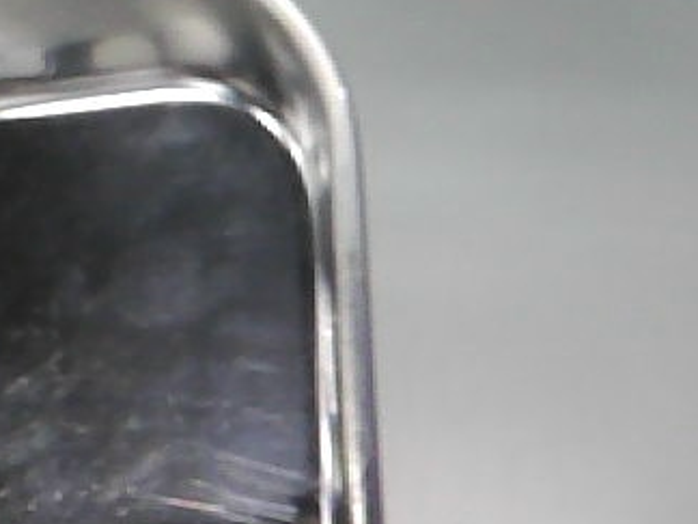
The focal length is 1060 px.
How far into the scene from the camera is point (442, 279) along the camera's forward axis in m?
1.220

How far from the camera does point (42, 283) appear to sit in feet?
0.546

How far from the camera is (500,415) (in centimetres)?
112.1

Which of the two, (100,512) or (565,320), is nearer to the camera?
(100,512)

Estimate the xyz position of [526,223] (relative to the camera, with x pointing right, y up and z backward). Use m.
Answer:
(0.194, 0.042, -1.162)

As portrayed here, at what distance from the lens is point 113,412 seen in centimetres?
16.0

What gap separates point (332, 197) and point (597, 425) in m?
0.908

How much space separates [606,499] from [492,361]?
0.179 m

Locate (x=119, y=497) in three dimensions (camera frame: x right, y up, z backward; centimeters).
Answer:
(-3.4, -3.5, -15.7)

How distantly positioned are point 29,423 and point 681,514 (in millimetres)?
957

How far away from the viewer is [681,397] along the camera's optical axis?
3.340ft

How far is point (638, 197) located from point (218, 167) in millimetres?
993

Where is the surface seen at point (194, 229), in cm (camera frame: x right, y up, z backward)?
(-2.5, 0.5, -17.1)

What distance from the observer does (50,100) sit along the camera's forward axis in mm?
194

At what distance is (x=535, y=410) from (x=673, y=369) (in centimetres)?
14.2

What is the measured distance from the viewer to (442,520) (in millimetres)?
1177

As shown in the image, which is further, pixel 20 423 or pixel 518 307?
pixel 518 307

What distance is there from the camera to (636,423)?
1.023m

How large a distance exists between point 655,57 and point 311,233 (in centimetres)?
114.5

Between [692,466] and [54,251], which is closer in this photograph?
[54,251]

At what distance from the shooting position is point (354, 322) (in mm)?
168
